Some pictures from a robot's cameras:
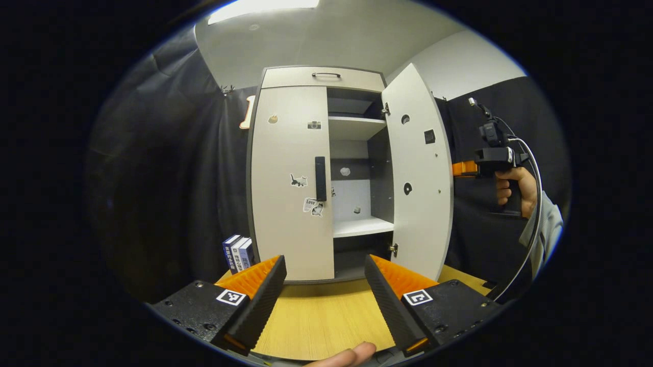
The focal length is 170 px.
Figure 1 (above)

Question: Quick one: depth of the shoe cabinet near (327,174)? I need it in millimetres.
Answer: 495 mm.

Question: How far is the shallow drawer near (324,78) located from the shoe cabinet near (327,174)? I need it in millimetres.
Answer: 437 mm.

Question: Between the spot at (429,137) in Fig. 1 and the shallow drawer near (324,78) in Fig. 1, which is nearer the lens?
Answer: The spot at (429,137) in Fig. 1.

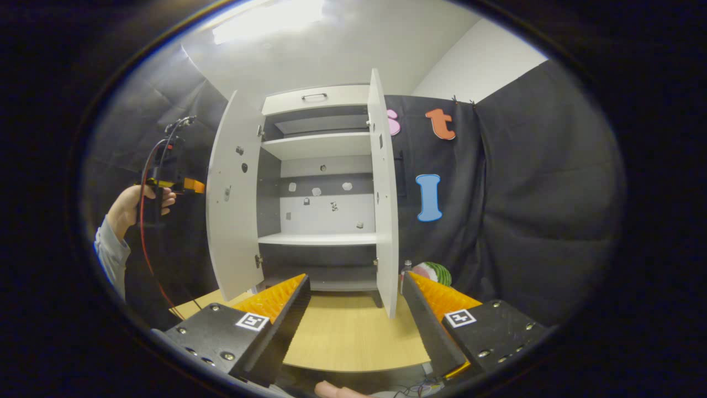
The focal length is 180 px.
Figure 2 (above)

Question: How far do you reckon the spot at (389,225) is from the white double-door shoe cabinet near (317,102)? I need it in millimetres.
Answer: 682 mm.

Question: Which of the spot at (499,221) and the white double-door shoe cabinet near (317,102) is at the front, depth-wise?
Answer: The white double-door shoe cabinet near (317,102).

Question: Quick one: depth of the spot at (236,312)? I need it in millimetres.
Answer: 65 mm.

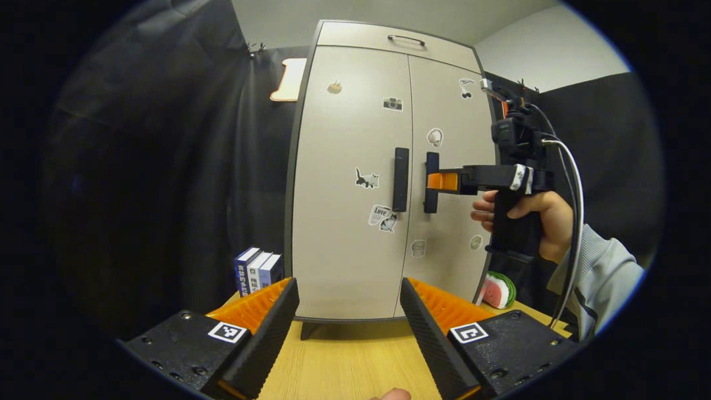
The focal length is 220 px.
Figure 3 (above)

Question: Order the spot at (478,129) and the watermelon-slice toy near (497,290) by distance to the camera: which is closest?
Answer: The spot at (478,129).

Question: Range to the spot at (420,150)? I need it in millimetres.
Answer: 444 mm.

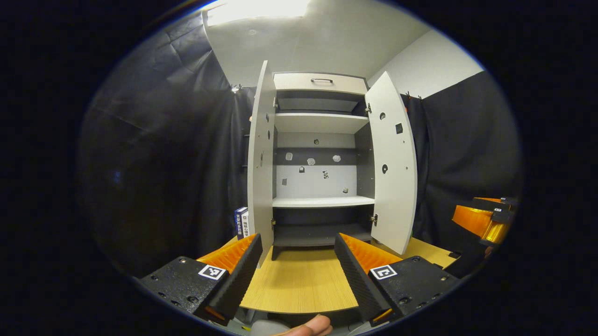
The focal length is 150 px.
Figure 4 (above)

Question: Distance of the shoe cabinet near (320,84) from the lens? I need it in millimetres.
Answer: 636 mm.

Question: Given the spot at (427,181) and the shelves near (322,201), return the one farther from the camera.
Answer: The spot at (427,181).

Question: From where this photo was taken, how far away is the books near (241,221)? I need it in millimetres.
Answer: 679 mm.

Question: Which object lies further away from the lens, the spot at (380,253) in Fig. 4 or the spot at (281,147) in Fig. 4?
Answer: The spot at (281,147) in Fig. 4.

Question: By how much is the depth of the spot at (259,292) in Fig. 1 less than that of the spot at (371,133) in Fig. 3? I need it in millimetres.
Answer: 353 mm.

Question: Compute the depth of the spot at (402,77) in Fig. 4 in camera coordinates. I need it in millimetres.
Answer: 1046 mm.

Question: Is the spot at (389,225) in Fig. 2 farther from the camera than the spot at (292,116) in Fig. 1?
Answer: No.

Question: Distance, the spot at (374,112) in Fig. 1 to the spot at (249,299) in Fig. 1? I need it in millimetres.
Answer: 783 mm.

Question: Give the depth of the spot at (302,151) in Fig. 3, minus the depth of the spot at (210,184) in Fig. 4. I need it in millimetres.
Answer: -414 mm.

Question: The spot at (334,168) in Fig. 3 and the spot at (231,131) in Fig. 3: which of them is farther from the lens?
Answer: The spot at (231,131) in Fig. 3.

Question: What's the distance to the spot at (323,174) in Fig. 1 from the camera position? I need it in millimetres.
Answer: 465 mm.

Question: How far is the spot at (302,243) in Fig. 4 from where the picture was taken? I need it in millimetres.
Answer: 618 mm.

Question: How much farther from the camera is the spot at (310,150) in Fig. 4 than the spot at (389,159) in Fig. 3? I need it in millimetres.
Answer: 471 mm.

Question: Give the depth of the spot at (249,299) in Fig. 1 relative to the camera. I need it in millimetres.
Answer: 65 mm.

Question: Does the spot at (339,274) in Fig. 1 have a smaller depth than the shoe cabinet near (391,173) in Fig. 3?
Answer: No.

